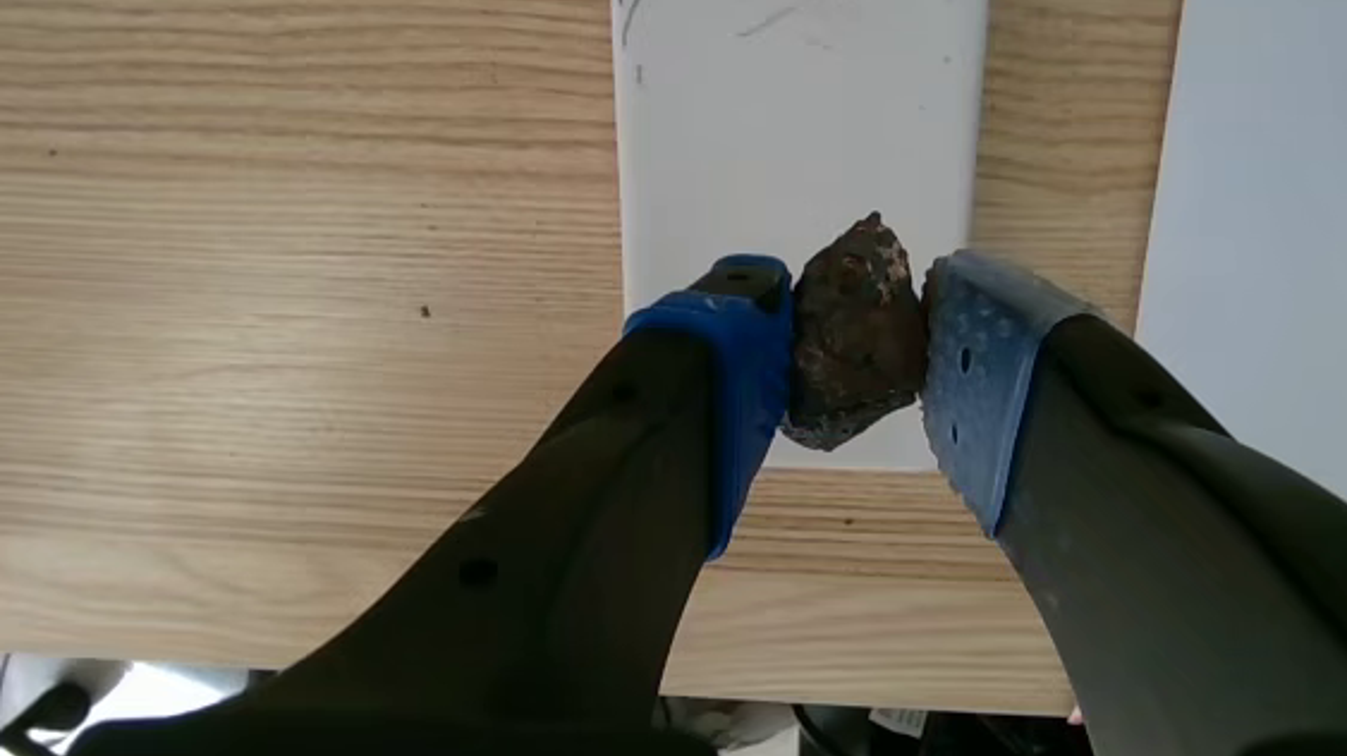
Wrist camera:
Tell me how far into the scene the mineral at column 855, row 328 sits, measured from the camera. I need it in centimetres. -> 13.2 cm
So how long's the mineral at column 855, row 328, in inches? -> 1.3 in
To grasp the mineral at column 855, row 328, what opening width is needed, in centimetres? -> 1.9 cm
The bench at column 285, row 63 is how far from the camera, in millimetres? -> 170 mm
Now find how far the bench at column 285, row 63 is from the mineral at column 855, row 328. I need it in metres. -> 0.117 m
